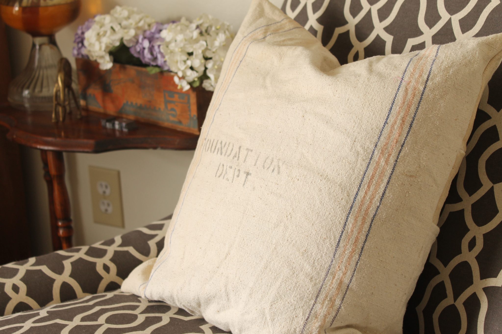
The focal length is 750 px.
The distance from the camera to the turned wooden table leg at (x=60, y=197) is 4 ft.
